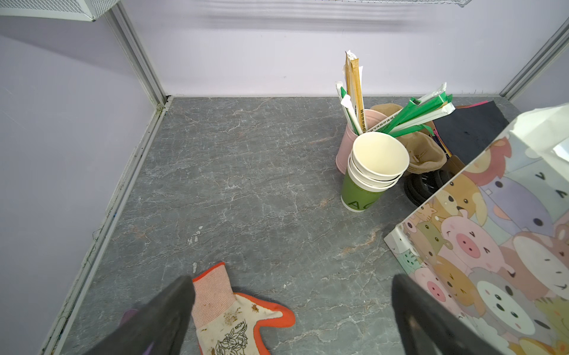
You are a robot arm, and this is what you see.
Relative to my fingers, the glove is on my left.
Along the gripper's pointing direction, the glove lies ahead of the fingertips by 4.5 inches.
